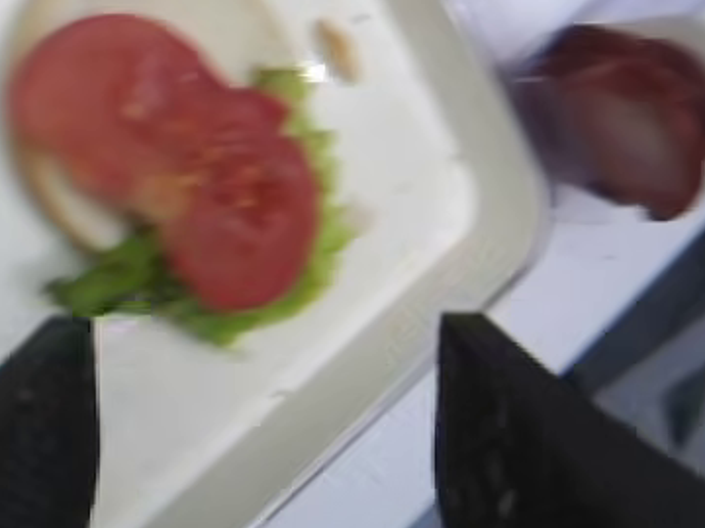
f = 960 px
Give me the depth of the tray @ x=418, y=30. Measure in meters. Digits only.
0.308
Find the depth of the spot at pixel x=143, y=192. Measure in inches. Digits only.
9.4
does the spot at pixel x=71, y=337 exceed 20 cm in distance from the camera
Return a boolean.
false
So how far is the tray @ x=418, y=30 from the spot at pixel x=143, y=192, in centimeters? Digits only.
11.7
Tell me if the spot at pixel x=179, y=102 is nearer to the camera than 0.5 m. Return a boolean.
true
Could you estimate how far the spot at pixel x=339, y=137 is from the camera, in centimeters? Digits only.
30.4
